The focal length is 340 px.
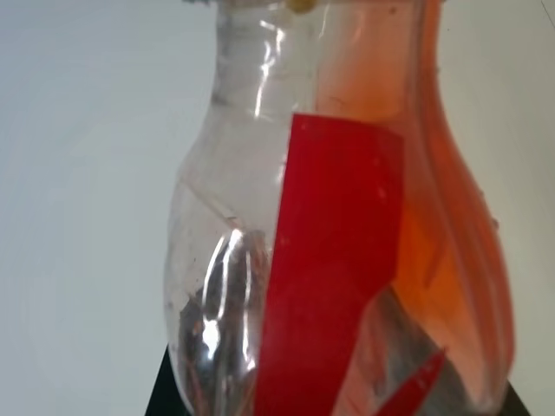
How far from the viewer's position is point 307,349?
67 millimetres

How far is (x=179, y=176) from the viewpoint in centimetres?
27.2

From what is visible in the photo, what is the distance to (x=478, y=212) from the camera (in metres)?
0.224

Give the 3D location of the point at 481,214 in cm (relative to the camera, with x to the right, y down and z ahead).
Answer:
(13.6, 0.4, 22.5)

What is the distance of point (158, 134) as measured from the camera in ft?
0.898

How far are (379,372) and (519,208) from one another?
26.0 centimetres

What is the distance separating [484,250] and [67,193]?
0.309 m

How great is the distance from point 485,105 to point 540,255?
121 millimetres

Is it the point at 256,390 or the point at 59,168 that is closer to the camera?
the point at 256,390

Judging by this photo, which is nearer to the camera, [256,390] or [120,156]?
[256,390]

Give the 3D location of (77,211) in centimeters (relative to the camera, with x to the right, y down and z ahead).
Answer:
(-15.8, 0.1, 27.0)

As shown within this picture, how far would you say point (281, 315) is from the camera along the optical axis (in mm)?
76

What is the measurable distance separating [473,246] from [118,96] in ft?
0.933

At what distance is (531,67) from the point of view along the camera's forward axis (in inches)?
8.78

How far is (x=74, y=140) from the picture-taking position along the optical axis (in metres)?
0.273

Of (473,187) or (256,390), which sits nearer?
(256,390)

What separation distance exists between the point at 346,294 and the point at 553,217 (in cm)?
21.9

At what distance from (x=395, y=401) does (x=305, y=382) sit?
1.6 centimetres

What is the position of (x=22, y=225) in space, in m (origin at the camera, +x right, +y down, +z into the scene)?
(-0.202, 0.013, 0.269)

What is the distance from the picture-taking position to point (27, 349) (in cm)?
26.3

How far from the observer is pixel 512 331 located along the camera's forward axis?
248 millimetres
